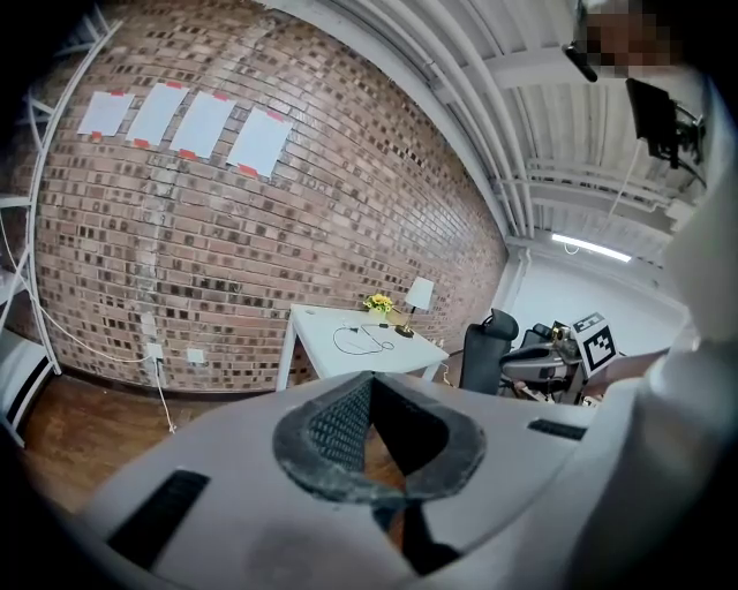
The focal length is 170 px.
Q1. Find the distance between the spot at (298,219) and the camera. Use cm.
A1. 80.9 cm

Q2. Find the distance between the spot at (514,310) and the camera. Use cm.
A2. 307.2 cm

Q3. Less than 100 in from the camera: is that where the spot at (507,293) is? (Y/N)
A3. N

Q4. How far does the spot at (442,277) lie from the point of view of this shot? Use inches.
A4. 70.7 in

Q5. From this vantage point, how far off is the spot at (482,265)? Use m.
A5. 2.465 m

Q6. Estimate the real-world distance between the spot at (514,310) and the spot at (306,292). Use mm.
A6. 4076 mm

